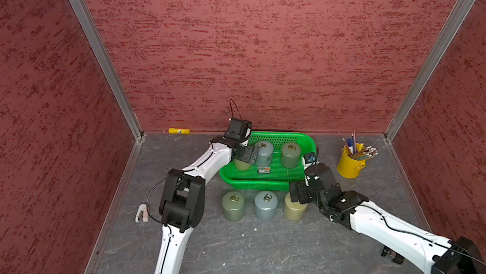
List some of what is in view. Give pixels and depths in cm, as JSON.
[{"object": "yellow glue stick", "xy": [181, 130], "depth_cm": 124.6}]
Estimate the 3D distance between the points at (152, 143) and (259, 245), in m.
0.675
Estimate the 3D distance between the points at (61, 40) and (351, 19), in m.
0.897
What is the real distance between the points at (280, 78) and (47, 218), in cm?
88.3
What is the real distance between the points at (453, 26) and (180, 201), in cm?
102.3
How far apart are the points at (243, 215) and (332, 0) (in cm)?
76.6
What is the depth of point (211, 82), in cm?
105.8
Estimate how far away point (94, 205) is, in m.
0.942
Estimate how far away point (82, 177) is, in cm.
86.7
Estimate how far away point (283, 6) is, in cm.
83.1
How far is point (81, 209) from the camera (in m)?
0.868
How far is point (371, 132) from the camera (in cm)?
126.3
